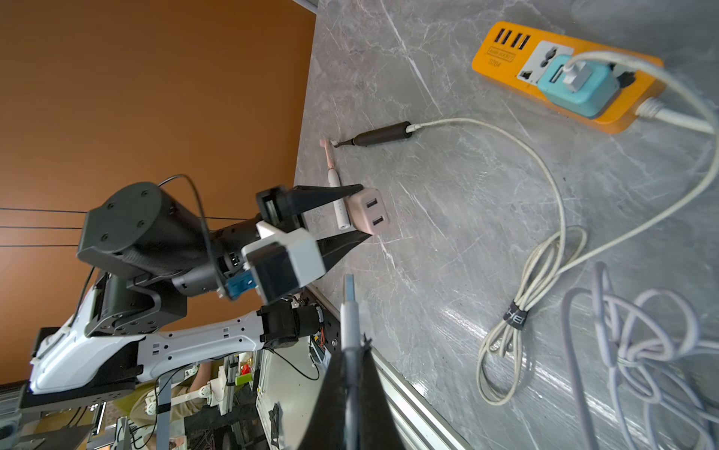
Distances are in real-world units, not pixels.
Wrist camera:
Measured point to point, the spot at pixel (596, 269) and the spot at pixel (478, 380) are 7.0 inches apart.
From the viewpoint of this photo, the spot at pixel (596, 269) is 8.4 inches away.
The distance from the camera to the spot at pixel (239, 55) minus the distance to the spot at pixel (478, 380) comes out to 14.1 inches.
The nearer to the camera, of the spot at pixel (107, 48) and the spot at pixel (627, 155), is the spot at pixel (627, 155).
